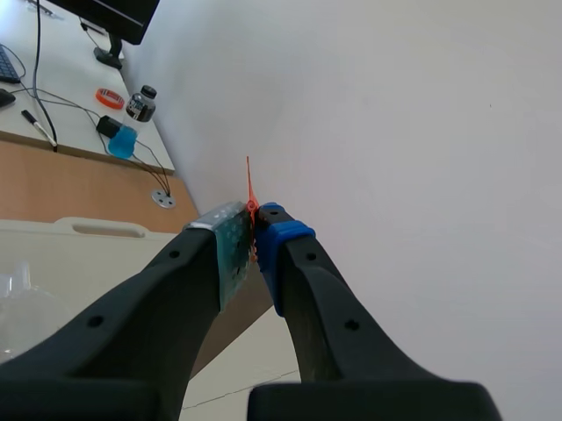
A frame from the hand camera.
Grasp planning: width of the blue solution, in centimetres?

6.0 cm

In the real world, how long is the blue solution, in centimetres?

9.2 cm

